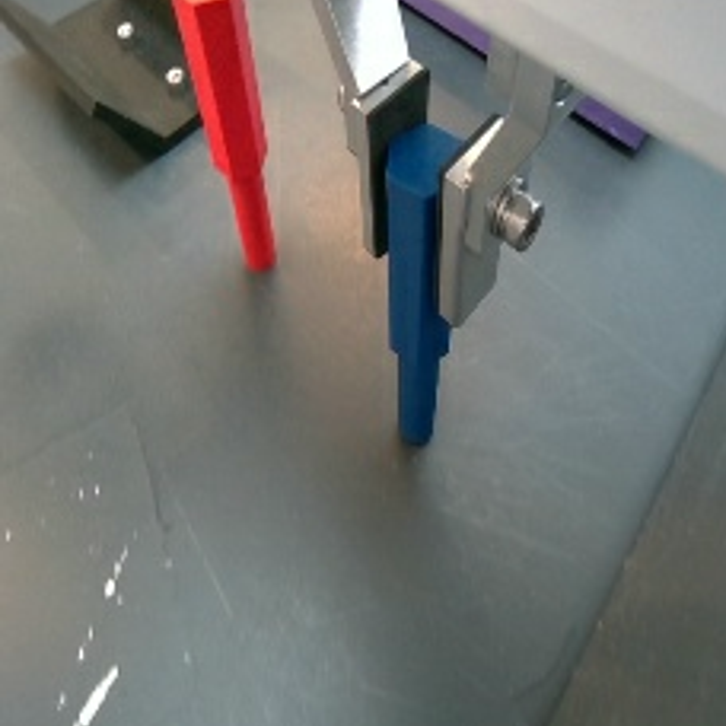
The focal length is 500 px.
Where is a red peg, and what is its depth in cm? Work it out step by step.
Location: (227, 122)
Endpoints: (200, 120), (260, 110)
Apparent span = sqrt((260 - 200)^2 + (120 - 110)^2) = 61 px
Actual span ≈ 2.2 cm
Distance = focal length * actual span / apparent span = 500 * 2.2 / 61 = 18.0 cm
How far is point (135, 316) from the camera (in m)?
0.227
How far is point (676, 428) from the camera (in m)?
0.214
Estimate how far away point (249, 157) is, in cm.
19.7
